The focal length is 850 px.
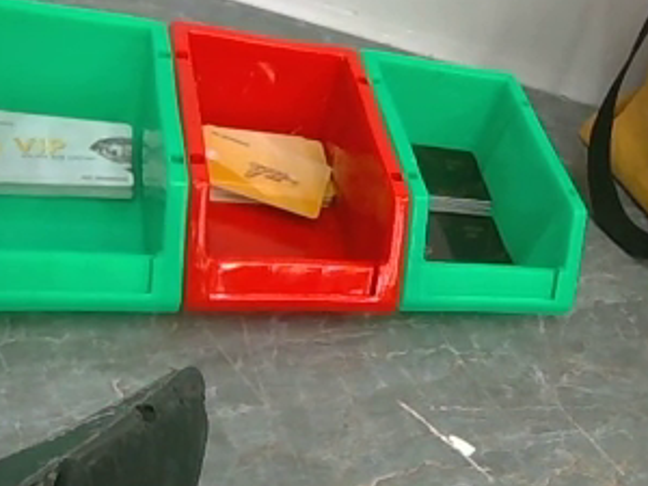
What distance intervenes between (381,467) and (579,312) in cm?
20.6

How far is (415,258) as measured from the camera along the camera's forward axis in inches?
19.32

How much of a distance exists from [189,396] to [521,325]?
0.431m

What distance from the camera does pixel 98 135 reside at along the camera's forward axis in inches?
21.47

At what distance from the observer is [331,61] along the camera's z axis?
564mm

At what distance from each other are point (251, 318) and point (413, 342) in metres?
0.098

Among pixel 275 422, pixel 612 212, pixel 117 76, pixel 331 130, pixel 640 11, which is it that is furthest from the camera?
pixel 640 11

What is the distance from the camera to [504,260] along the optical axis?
0.577 meters

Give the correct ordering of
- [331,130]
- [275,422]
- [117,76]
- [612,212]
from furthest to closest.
[612,212] → [331,130] → [117,76] → [275,422]

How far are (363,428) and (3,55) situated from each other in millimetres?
299

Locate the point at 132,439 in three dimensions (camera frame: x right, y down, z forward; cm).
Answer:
(-2.6, 2.7, 11.9)

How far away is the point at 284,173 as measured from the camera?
0.562m

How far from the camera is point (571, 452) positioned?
482mm

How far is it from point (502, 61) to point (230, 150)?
33.4 centimetres

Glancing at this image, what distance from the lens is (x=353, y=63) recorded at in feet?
1.838

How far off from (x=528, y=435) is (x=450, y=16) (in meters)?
0.417

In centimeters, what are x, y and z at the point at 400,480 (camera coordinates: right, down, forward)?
(4.1, 12.6, 44.2)

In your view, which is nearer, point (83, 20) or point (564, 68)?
point (83, 20)

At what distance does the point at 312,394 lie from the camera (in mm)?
468

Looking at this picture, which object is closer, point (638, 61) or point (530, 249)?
point (530, 249)

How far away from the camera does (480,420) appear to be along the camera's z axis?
1.585 ft

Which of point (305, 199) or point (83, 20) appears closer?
point (83, 20)

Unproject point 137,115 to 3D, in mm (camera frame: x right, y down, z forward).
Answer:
(-114, -79, 556)
